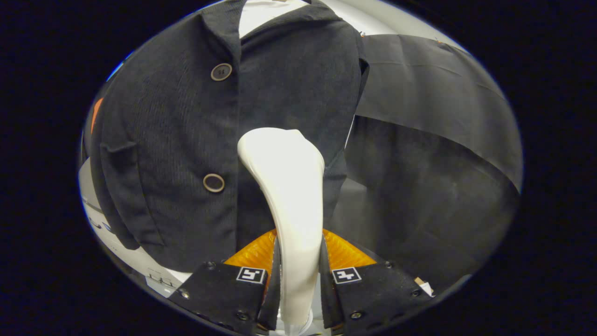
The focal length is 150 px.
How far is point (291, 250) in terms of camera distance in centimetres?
9.9

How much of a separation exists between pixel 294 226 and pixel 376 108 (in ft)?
2.034

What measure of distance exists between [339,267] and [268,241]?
63 mm

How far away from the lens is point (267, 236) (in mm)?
115

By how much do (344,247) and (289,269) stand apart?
0.158 feet

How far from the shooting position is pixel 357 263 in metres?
0.075

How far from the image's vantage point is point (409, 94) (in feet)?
1.299

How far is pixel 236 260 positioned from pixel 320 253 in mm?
64

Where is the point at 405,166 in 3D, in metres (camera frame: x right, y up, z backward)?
(0.411, 0.013, -0.500)

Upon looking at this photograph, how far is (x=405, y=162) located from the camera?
49.8 centimetres

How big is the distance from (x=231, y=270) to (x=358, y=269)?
0.072m

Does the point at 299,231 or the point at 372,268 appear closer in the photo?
the point at 372,268

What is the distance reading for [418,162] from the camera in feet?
1.471

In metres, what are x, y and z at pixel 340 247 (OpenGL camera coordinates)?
(0.030, -0.070, -0.101)

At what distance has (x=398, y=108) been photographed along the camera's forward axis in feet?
1.485

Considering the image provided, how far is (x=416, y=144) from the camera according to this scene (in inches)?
17.44

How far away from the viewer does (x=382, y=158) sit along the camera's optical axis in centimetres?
58.2

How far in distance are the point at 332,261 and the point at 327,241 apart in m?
0.030

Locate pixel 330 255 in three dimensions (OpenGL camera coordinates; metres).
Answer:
(0.020, -0.071, -0.091)

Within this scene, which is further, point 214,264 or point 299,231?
point 299,231
